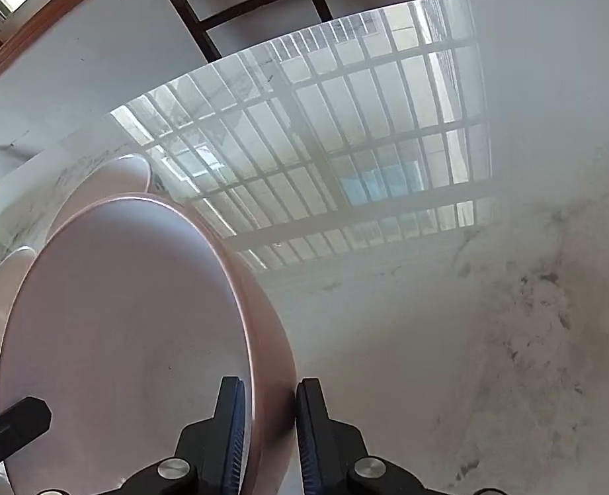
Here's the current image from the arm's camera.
<question>Say whether the spot at column 568, row 421 sits closer to the lens than the spot at column 351, row 135 does. (yes/no)</question>
<answer>yes</answer>
<question>How far does the spot at column 192, row 251 lie from the point of view of this shot? Round it. Answer in a sentence.</question>
<answer>The camera sees the spot at column 192, row 251 at a depth of 0.15 m.</answer>
<question>hey which is further back, the spot at column 369, row 141 or the spot at column 142, row 233
Answer in a sentence.</question>
<answer>Of the pair the spot at column 369, row 141 and the spot at column 142, row 233, the one farther out is the spot at column 369, row 141.</answer>
<question>What's the camera depth reading for the spot at column 407, row 130? Round it. Answer in a sentence.</question>
<answer>By my estimate, the spot at column 407, row 130 is 0.28 m from the camera.</answer>
<question>How far from the camera would you say the spot at column 65, row 429 is? Round it. Answer in a sentence.</question>
<answer>The z-distance from the camera to the spot at column 65, row 429 is 0.16 m.</answer>
<question>Roughly how far is the spot at column 65, row 429 from the spot at column 351, row 135 in the actual scene? Round it. Answer in a sentence.</question>
<answer>The spot at column 65, row 429 and the spot at column 351, row 135 are 0.27 m apart.</answer>
